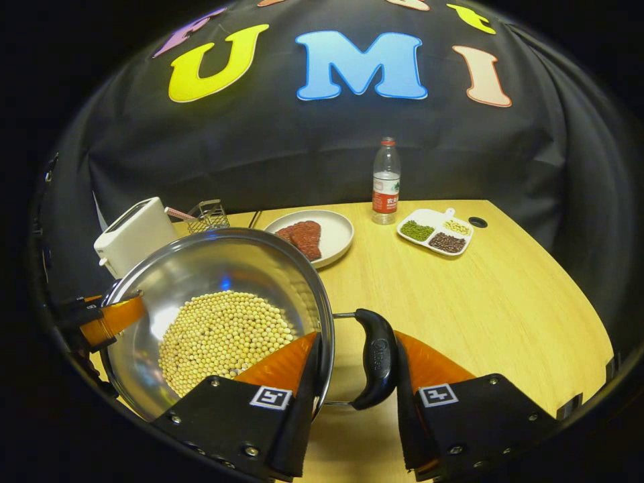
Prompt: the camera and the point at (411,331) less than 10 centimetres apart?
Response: Nope

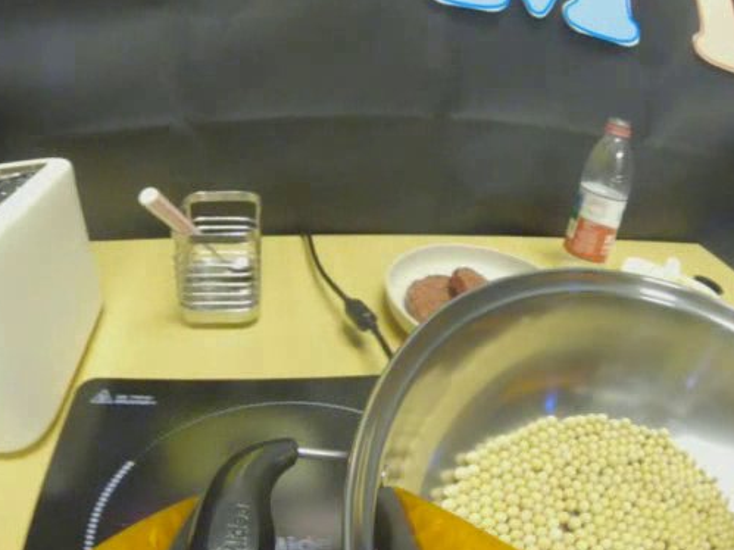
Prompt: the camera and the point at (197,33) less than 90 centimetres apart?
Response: Yep

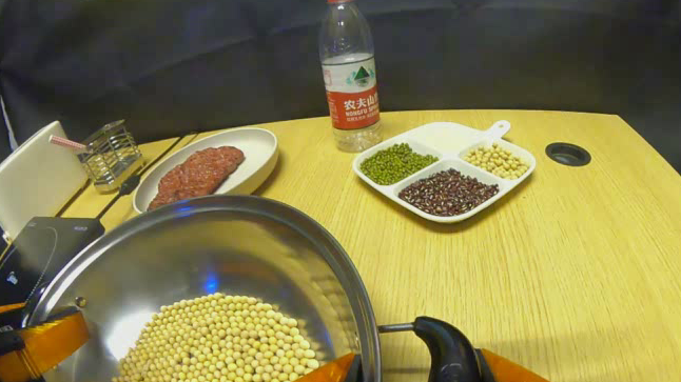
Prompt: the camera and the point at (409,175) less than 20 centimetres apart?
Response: Nope

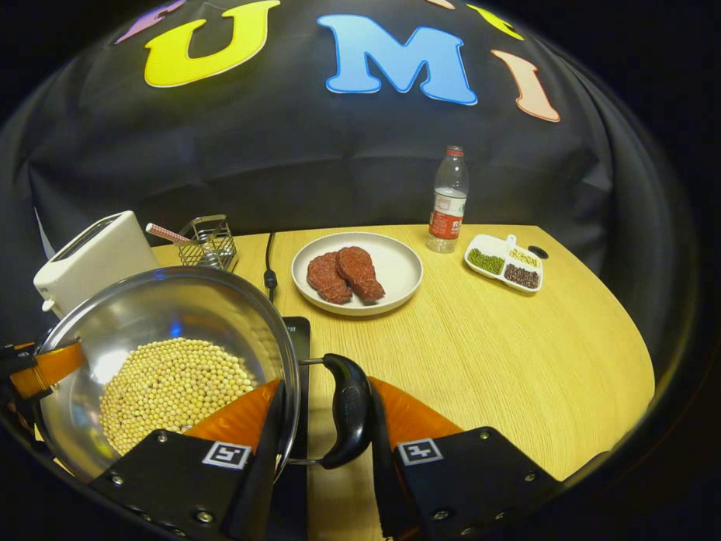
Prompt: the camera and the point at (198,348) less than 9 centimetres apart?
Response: Nope

